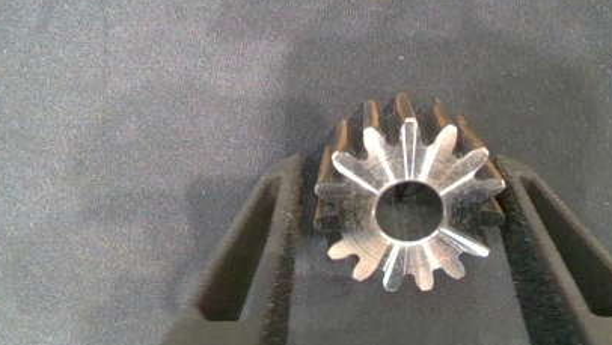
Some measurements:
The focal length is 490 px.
[INFO] depth to the spot at (496, 42): 112 mm
[INFO] camera range to the spot at (196, 121): 129 mm
[INFO] the spot at (490, 288) distance from lens: 137 mm
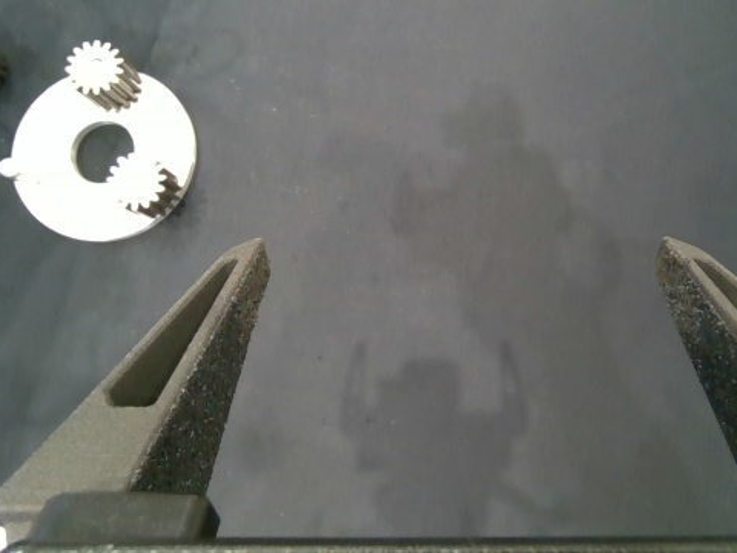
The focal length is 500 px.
[INFO] depth to the spot at (321, 498): 357 mm
[INFO] camera range to the spot at (158, 409): 79 mm
[INFO] the spot at (31, 237) distance from lens: 405 mm
